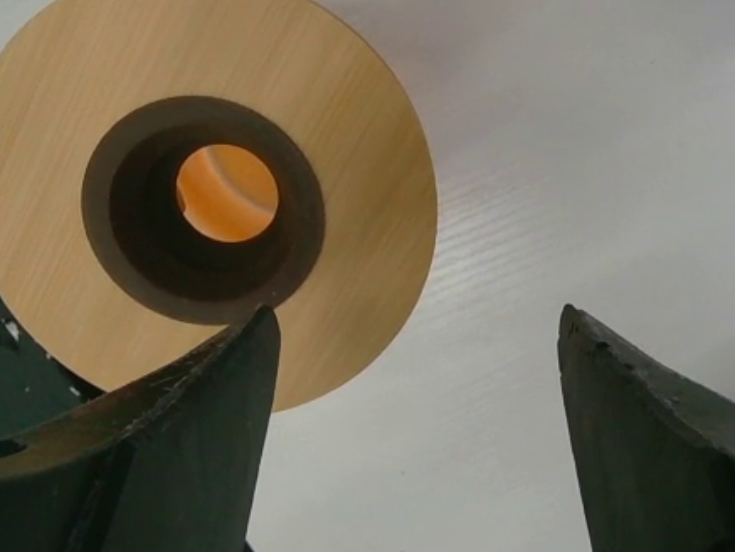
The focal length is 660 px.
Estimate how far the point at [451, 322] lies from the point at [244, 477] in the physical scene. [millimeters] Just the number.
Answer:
218
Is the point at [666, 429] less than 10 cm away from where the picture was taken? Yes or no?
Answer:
Yes
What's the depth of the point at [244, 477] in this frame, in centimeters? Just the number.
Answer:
12.4
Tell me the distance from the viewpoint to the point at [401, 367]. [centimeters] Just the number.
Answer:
34.3
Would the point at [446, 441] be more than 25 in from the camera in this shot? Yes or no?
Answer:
No
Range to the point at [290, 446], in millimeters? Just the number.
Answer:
365
